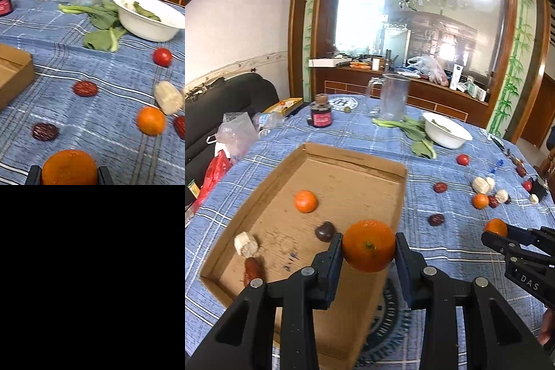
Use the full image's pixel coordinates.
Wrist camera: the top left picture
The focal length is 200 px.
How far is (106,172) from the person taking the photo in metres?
0.11

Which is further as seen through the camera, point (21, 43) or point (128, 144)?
point (21, 43)

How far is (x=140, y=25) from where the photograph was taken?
13.21 inches

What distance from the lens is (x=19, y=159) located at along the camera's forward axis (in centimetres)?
18.8

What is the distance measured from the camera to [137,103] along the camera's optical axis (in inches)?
9.94

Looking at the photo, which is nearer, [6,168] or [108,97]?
[6,168]

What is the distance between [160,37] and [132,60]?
0.10 metres

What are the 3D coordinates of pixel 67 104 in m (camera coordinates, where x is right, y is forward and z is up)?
(-0.030, 0.242, -0.014)

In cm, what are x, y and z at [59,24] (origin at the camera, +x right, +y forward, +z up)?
(-6.4, 39.5, 14.0)

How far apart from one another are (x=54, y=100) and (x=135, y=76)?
12.3cm

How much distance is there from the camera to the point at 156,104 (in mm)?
255

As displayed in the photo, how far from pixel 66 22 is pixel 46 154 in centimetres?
28.7

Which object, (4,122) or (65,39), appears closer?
(4,122)

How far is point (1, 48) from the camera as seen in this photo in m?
0.27

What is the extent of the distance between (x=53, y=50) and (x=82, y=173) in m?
0.25

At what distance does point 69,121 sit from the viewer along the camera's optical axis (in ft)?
0.74

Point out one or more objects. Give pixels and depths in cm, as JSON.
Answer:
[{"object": "glossy white bowl", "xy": [153, 22], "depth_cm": 31.3}]

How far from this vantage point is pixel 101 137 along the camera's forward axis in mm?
213
